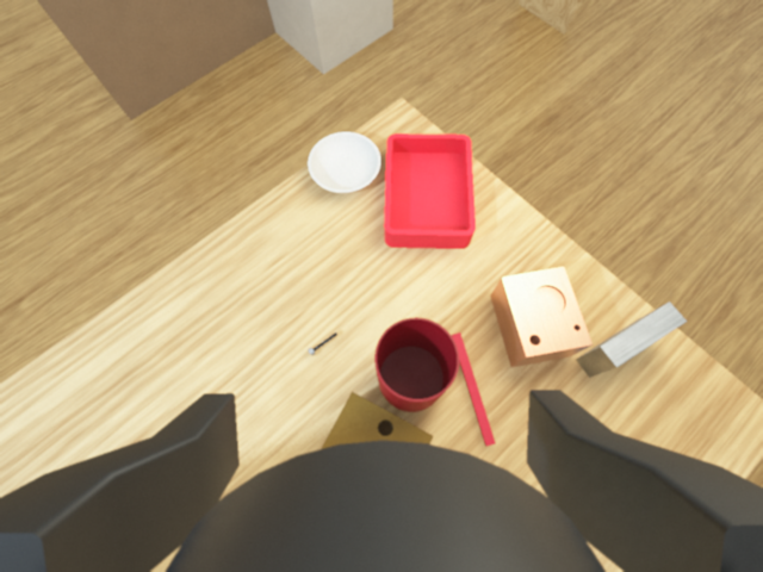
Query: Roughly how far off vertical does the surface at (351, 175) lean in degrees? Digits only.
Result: 90
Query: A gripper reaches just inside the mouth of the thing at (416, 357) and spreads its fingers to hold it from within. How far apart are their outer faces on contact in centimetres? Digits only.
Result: 8
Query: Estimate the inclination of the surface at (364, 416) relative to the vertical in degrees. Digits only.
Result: 90
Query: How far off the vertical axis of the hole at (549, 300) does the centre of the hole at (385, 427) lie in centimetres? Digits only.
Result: 23
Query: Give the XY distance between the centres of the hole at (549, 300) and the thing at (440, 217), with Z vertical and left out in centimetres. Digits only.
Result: 21
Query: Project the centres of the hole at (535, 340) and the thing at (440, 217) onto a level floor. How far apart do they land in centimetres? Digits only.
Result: 24
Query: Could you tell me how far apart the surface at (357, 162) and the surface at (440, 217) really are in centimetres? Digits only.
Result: 15
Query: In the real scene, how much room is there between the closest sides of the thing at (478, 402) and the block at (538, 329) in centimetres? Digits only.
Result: 5
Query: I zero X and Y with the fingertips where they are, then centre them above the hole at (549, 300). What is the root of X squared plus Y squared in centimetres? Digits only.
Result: 24
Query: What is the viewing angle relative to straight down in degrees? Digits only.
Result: 21
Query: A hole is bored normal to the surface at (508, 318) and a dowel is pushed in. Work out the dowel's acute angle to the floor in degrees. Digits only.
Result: 1
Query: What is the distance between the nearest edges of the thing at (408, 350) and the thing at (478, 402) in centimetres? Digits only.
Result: 2
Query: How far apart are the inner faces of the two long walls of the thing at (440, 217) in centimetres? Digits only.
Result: 10
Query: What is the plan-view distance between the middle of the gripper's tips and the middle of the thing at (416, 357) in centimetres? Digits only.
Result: 8
